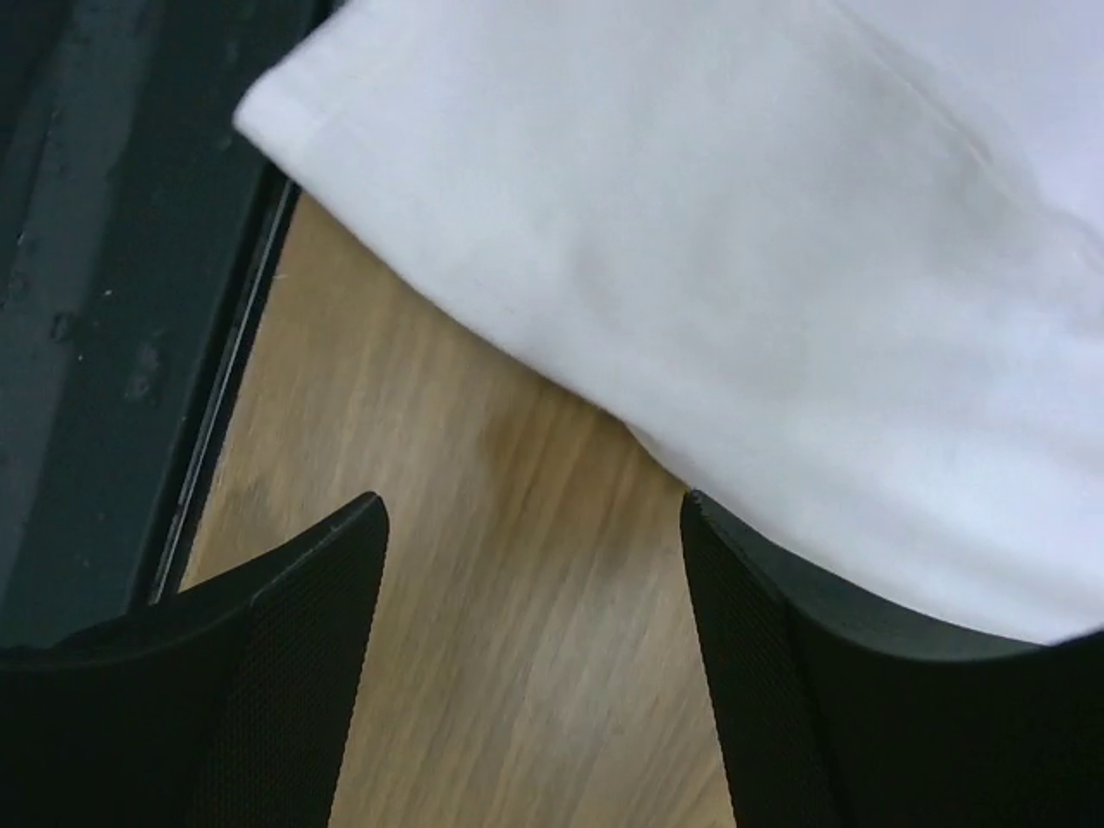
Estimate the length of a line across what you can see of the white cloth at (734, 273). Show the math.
Real size ≈ 12.2 cm
Edge pixels: (629, 423), (896, 44)
Apparent size = √((896 - 629)² + (423 - 44)²) = 464 px
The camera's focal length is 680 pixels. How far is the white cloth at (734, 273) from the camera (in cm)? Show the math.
Depth = focal length · real size / apparent size = 680 · 12.2 / 464 = 17.9 cm
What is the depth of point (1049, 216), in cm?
17.9
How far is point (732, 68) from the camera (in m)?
0.179
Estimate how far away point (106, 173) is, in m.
0.194
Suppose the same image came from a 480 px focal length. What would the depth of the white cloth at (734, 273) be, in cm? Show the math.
Depth = focal length · real size / apparent size = 480 · 12.2 / 464 = 12.6 cm
